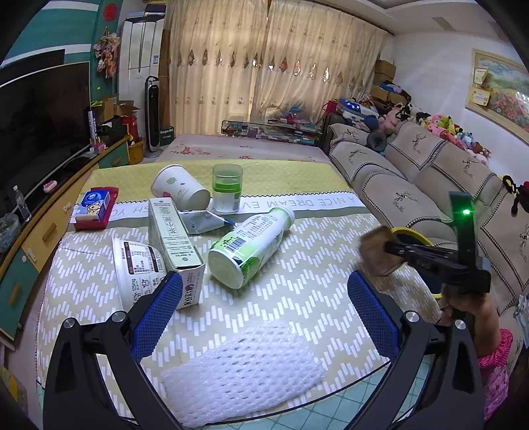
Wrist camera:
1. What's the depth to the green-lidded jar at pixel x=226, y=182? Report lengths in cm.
31.3
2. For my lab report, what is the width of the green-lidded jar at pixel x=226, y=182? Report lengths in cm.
4.7
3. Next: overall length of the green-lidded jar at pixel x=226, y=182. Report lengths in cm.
8.4
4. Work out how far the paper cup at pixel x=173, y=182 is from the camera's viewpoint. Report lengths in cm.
29.8
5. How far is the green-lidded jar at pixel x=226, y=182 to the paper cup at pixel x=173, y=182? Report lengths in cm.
8.6
